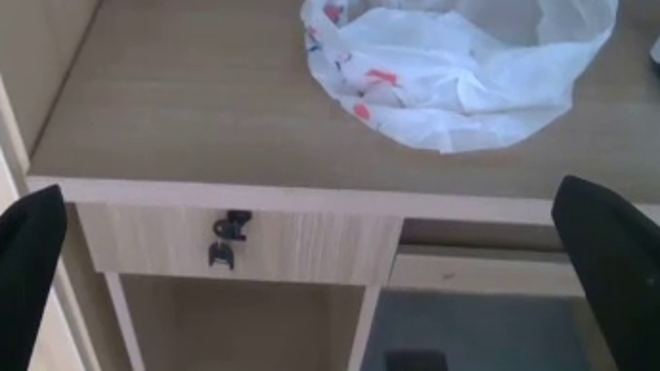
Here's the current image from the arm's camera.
In this picture, how far from the camera is the surface at (634, 85)? Round it. Don't use digits.
Answer: Sixty-four centimetres
Work out how far the surface at (601, 358) is from the camera's viewpoint. Round it. Don't use digits.
Answer: One hundred fifteen centimetres
I need to know which is nearer the camera, the surface at (611, 230) or the surface at (33, 56).
Answer: The surface at (611, 230)
